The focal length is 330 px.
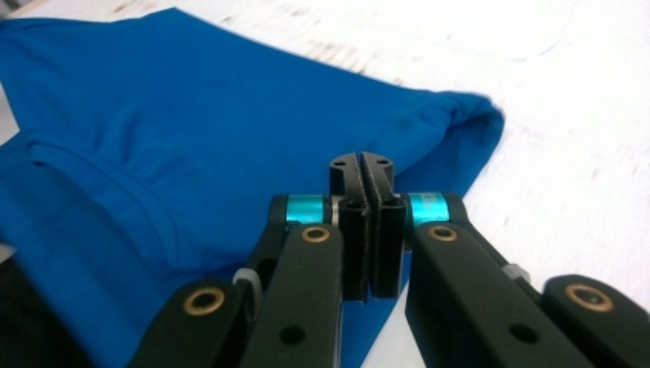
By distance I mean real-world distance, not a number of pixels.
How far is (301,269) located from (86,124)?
0.837 feet

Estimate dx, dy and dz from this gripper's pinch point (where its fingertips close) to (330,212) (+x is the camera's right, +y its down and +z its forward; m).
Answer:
(-0.007, 0.001, -0.023)

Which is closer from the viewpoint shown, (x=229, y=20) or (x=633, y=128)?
(x=633, y=128)

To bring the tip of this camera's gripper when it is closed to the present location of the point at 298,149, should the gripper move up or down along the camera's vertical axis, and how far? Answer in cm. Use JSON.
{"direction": "up", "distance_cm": 2.8}

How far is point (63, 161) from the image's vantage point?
20.6 cm

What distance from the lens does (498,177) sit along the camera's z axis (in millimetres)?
194

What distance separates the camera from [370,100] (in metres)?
0.238

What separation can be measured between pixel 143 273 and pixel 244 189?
0.238 feet

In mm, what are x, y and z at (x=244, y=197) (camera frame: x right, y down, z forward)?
(-48, 8, 199)

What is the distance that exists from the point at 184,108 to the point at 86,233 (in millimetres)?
110

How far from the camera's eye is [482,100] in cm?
21.3

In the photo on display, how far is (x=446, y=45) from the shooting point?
26.9 centimetres

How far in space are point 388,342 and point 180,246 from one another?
4.60 inches

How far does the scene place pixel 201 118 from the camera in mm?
246

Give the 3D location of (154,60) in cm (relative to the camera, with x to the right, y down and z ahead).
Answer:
(-15.0, -10.8, 29.2)

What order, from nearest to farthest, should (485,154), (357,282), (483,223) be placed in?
1. (357,282)
2. (483,223)
3. (485,154)

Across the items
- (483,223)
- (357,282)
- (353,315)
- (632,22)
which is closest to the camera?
(357,282)

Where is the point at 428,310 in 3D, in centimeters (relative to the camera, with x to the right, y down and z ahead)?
(2.1, 2.6, 6.7)

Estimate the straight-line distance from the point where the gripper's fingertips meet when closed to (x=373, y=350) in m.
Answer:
0.082

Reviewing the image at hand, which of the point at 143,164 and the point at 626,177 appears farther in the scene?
the point at 143,164

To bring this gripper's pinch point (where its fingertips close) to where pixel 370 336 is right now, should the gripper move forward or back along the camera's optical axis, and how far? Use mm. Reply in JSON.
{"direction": "forward", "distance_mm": 41}

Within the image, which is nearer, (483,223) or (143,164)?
(483,223)

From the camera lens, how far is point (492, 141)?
0.676 ft

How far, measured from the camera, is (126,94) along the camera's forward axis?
0.264 m

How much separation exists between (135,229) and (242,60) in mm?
172

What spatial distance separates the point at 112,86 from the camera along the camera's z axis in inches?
10.59

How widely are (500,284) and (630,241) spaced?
0.524 ft
